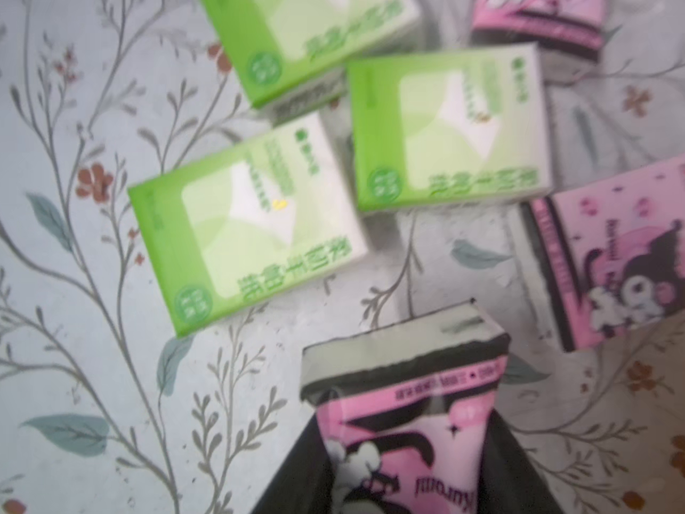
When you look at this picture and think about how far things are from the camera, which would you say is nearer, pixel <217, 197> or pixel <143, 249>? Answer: pixel <217, 197>
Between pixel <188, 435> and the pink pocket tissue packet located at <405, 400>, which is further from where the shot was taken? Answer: pixel <188, 435>
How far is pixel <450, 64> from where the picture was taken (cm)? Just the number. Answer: 12.3
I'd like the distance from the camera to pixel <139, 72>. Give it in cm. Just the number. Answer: 17.0
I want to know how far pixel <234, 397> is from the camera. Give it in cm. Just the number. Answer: 16.1
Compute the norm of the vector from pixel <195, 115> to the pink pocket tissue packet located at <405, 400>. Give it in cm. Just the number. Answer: 14.7
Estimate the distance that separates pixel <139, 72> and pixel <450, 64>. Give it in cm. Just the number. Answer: 13.5
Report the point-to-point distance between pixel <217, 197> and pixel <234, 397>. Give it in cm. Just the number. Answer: 7.8
